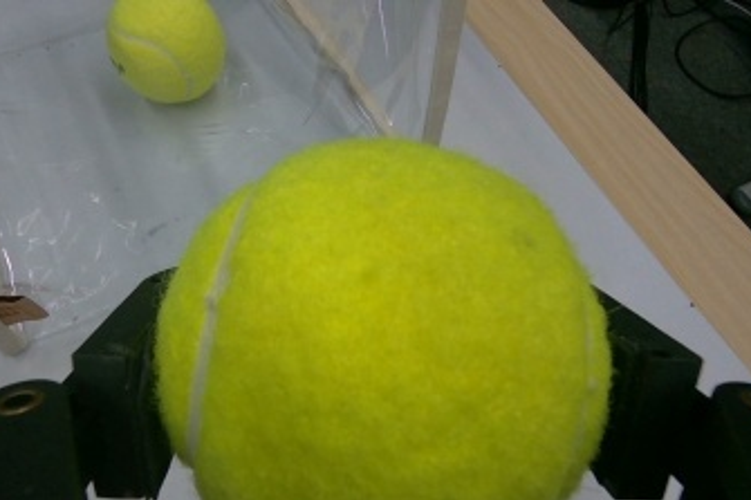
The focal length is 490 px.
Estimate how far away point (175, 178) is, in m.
0.290
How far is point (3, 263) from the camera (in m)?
0.262
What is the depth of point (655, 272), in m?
0.287
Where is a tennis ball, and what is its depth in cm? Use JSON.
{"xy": [384, 337], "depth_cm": 5.4}
